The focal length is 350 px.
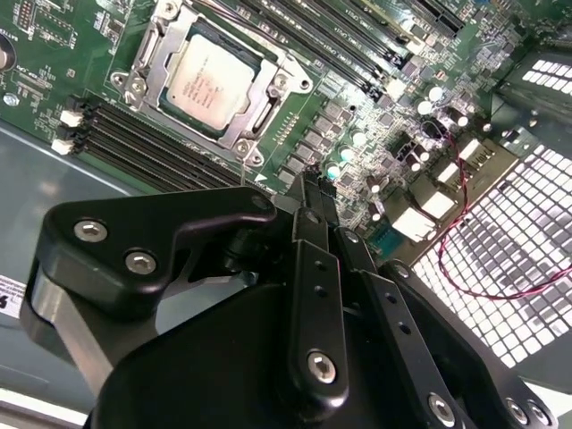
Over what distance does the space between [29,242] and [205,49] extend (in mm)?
133

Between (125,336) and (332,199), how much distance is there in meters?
0.10

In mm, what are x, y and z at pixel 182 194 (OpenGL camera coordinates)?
(-28, 5, -97)

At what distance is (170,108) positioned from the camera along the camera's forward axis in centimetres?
21.1

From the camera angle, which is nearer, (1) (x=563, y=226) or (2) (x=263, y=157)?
(1) (x=563, y=226)

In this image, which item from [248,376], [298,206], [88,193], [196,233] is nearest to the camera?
[248,376]

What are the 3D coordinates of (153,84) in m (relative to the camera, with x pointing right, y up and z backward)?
(-0.075, 0.073, -0.201)

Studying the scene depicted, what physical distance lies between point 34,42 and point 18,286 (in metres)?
0.14

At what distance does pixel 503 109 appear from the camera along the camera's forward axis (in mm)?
210

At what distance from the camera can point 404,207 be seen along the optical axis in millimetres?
219

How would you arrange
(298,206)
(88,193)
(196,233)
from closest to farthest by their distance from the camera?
(196,233) → (298,206) → (88,193)

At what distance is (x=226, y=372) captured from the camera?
0.06m

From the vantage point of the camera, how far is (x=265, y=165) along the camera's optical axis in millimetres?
233

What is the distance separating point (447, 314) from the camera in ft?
0.34

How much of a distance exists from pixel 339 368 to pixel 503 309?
0.427 ft

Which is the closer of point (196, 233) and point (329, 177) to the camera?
point (196, 233)

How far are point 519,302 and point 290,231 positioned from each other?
4.48 inches

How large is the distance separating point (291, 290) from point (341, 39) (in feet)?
0.53

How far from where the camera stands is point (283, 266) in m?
0.10

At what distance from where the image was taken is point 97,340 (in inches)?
2.50

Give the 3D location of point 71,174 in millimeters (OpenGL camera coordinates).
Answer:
(-135, 24, -223)

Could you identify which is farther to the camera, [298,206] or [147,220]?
[298,206]

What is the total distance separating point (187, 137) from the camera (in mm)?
224
